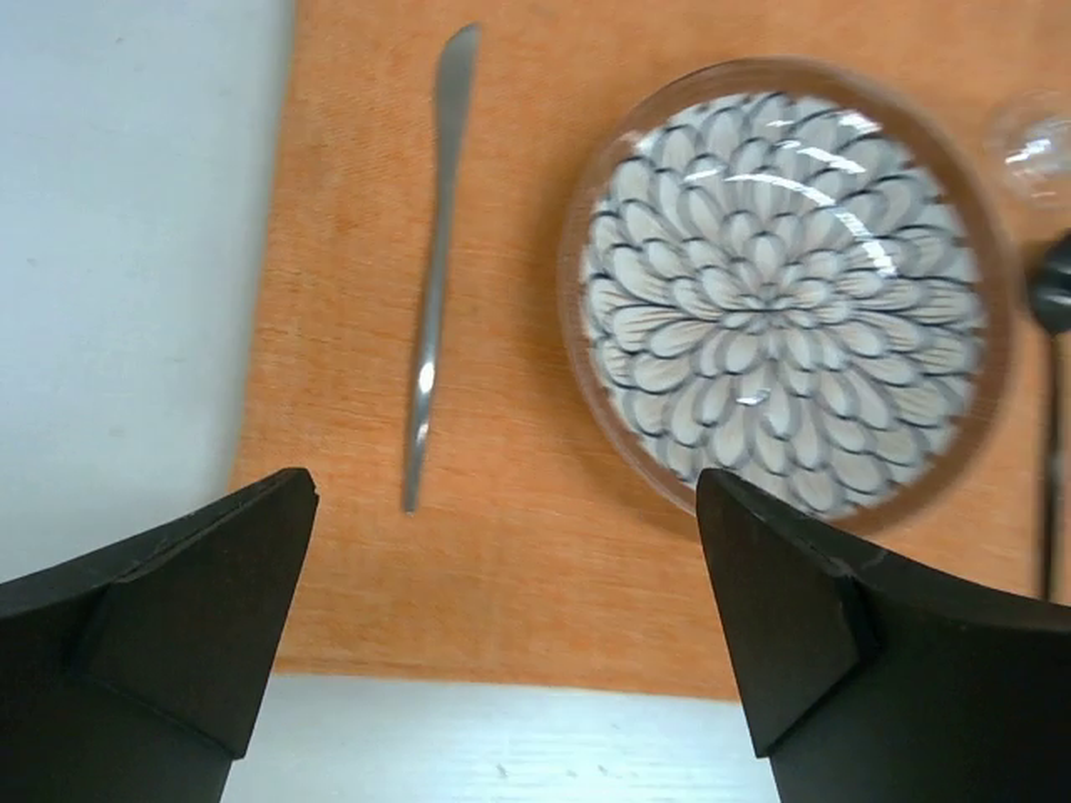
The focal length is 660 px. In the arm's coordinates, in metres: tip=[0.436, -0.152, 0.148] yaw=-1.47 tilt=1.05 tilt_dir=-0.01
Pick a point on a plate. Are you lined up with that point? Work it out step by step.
Plate: at (787, 285)
Where the gripper would land if lowered vertically: (471, 495)
Offset right in the image ≈ 0.142 m
Offset up in the image ≈ 0.094 m
Image right, in the arm's axes = (cos(yaw), sin(yaw)) = (cos(-1.47), sin(-1.47)) = (0.101, -0.995)
Image up, in the arm's axes = (-sin(yaw), cos(yaw)) = (0.995, 0.101)
Move = offset right × image right + offset up × image up = 0.142 × (0.101, -0.995) + 0.094 × (0.995, 0.101) = (0.108, -0.132) m
Target = tip + move = (0.436, -0.152) + (0.108, -0.132) = (0.544, -0.284) m
Length of the move = √(0.108² + (-0.132)²) = 0.171 m
Lined up (within 0.02 m)? 0.171 ≥ 0.02, so no
